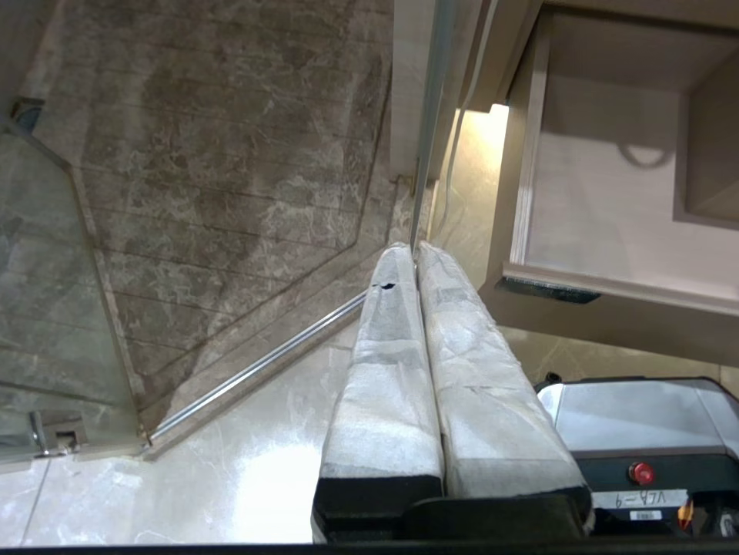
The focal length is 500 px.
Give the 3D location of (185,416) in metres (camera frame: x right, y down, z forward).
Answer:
(-0.282, 0.212, 0.763)

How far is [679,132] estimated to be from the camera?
2.186ft

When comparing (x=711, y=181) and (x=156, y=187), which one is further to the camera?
(x=156, y=187)

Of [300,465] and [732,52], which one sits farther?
[300,465]

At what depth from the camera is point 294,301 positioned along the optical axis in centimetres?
82.8

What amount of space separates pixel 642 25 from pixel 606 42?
0.045m

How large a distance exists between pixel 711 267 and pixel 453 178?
1.422 ft

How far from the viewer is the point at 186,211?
2.850 feet

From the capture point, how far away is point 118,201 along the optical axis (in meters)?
0.868

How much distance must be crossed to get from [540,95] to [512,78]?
13.1 centimetres

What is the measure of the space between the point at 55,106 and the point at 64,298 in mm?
456

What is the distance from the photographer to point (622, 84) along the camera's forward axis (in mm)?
686

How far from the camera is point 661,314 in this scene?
47.8 cm

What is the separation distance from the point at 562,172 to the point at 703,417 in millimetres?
345

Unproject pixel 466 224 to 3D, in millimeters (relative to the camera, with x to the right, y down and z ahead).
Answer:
(171, -94, 894)

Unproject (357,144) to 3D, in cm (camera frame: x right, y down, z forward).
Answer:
(-2.3, -24.2, 91.7)

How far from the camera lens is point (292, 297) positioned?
2.725 ft

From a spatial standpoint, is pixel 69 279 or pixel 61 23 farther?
pixel 61 23

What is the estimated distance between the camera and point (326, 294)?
2.746 ft

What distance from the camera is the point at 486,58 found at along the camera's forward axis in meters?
0.628

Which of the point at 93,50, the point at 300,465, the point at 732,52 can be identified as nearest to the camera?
the point at 732,52

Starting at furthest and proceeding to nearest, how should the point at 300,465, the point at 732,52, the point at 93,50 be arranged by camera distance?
the point at 93,50 → the point at 300,465 → the point at 732,52

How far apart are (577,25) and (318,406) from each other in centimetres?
63.4
